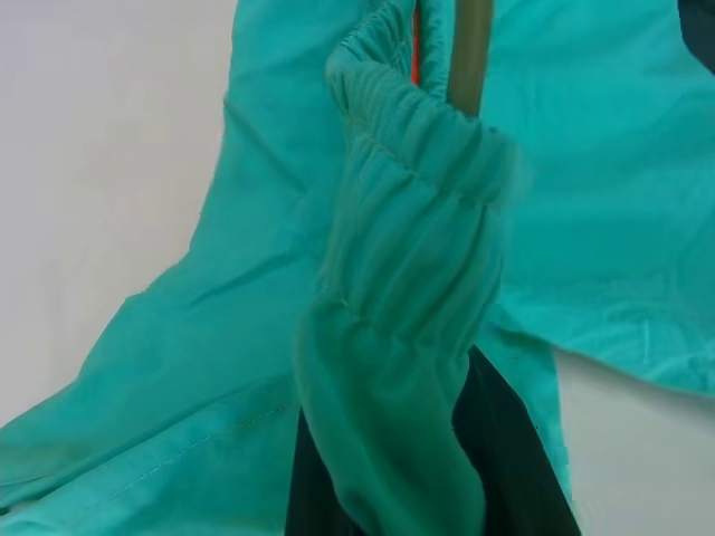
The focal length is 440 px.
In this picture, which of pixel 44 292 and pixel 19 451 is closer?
pixel 19 451

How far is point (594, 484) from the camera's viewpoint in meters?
0.146

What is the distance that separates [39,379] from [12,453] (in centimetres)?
6.8

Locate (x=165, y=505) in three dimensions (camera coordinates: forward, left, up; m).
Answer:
(0.131, 0.058, -0.071)

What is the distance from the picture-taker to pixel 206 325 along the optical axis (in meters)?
0.161

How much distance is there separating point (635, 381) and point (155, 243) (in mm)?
216

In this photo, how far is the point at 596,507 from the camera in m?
0.144

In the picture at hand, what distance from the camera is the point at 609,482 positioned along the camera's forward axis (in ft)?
0.478

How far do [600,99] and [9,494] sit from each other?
24.0 centimetres

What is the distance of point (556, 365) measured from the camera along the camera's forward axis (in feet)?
0.470

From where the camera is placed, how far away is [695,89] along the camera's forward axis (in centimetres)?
15.4

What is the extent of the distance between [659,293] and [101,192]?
0.869 ft

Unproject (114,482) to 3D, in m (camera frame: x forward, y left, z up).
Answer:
(0.133, 0.075, -0.065)

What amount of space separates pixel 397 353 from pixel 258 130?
0.147 metres

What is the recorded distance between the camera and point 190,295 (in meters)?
0.166

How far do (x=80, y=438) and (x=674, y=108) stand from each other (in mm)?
233

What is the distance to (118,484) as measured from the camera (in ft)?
0.435

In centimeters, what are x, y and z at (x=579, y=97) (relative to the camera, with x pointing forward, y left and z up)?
(15.8, -8.0, 6.3)

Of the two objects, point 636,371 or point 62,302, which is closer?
point 636,371

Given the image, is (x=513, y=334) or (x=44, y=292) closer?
(x=513, y=334)

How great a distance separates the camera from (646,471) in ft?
0.477
